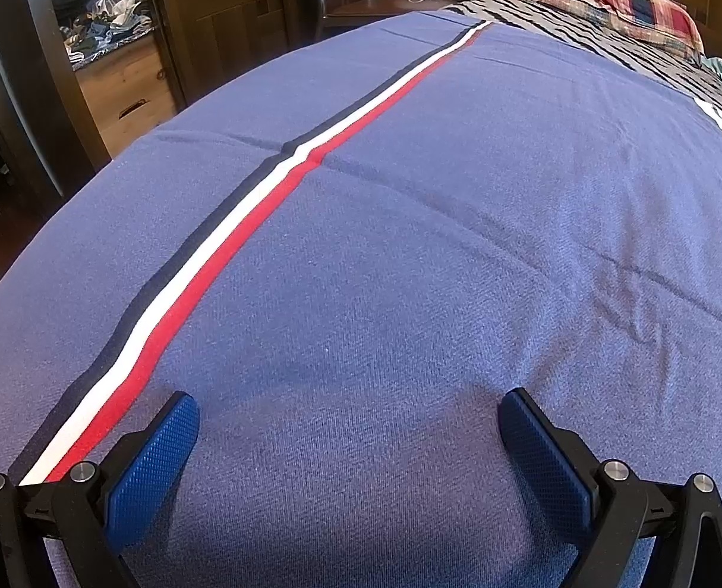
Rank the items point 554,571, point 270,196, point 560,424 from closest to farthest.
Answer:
point 554,571
point 560,424
point 270,196

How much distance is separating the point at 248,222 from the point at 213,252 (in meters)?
0.021

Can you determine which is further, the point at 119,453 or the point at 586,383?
the point at 586,383

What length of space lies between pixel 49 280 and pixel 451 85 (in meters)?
0.300

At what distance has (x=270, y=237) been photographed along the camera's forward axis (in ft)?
0.477

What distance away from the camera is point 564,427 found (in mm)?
96

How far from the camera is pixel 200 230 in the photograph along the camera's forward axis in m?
0.147

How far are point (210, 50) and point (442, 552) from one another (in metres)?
1.150

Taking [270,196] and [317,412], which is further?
[270,196]

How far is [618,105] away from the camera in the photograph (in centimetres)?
25.7

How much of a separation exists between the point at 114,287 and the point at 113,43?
0.962 m

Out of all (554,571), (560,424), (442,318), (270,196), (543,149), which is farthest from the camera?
(543,149)

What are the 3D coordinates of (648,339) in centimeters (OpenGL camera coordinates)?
(11.3, -1.8, -11.1)

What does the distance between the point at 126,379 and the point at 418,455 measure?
0.098m

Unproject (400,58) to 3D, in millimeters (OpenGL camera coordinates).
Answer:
(39, 222, -293)

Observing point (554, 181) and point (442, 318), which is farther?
point (554, 181)

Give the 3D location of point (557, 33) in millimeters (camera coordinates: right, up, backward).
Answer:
(400, 523, -519)

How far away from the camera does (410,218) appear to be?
0.152m

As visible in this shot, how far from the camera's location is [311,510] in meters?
0.086

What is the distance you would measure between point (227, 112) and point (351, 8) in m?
1.086

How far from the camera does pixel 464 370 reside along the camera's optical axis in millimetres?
110

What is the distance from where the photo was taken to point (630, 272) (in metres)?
0.131

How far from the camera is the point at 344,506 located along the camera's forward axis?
8.7 centimetres
